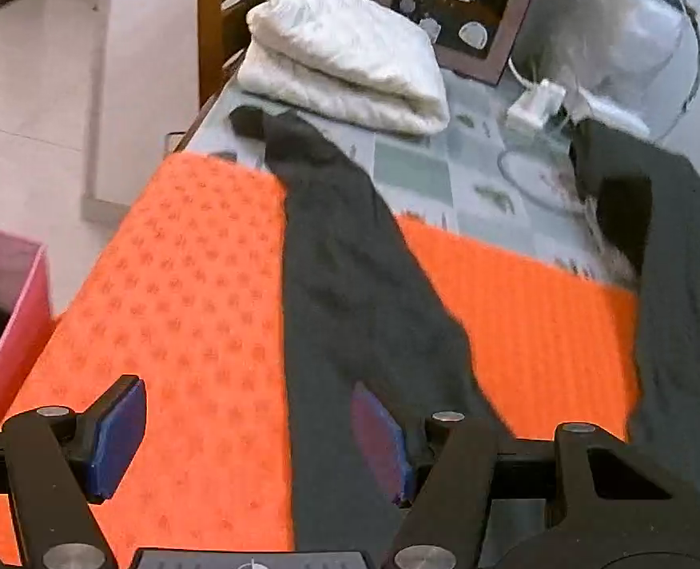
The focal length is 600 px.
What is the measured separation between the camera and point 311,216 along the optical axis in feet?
1.723

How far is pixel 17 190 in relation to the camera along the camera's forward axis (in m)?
1.565

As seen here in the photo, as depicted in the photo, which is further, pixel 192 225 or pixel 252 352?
pixel 192 225

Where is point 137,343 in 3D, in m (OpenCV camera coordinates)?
(-0.140, 0.040, 0.379)

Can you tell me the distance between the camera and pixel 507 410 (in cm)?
44.5

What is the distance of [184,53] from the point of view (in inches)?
49.19

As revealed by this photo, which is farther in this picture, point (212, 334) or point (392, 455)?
point (212, 334)

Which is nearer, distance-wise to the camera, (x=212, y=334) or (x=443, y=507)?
(x=443, y=507)

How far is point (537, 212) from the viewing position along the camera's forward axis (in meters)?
0.711

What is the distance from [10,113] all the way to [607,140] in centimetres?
195.1

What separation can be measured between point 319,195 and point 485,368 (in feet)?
0.710

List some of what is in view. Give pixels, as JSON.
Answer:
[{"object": "water dispenser", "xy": [469, 0]}]

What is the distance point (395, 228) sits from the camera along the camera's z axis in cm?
56.7

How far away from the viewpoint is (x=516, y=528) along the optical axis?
1.136 feet

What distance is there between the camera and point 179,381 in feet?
1.213

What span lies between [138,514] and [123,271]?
0.195 metres

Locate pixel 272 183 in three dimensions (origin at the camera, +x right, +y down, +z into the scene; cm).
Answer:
(-7.4, -9.8, 57.2)

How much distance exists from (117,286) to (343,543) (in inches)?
9.38
